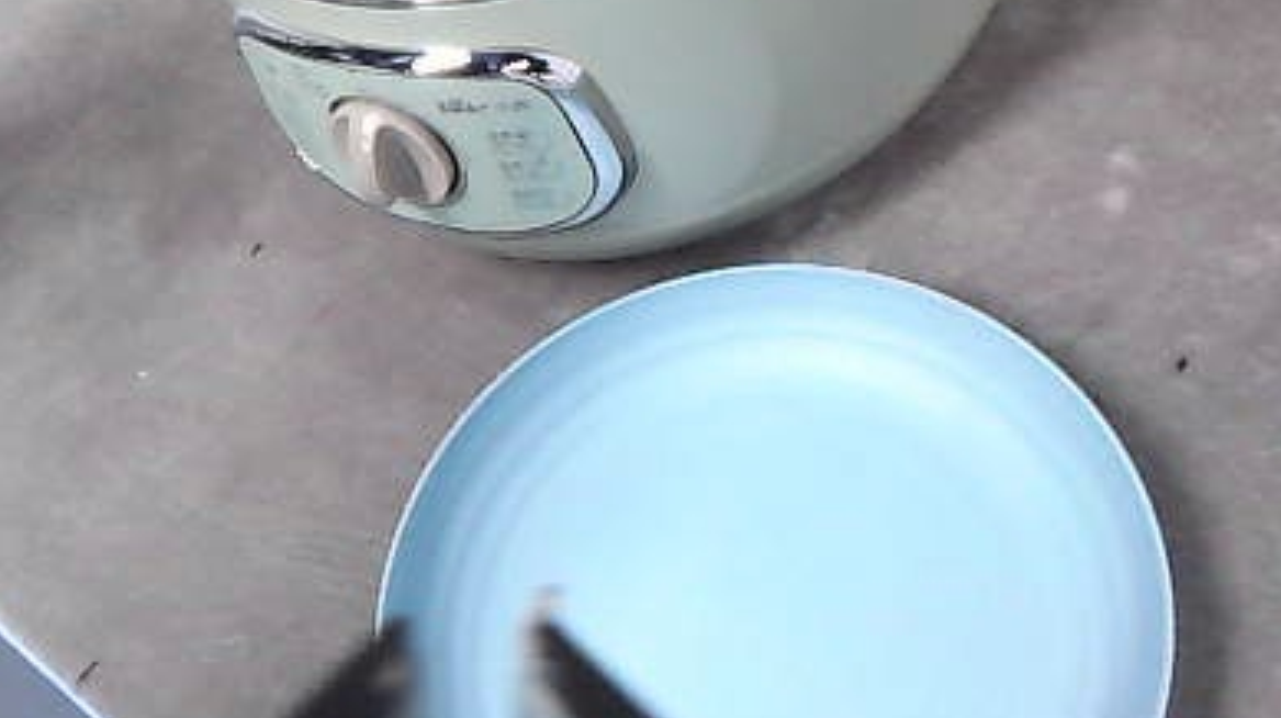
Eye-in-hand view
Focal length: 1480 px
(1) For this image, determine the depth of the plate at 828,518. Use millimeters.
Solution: 401 mm
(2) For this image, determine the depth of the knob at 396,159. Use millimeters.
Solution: 406 mm
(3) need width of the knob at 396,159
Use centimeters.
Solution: 3.1 cm
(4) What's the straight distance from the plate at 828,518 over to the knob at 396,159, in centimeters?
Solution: 15.2 cm
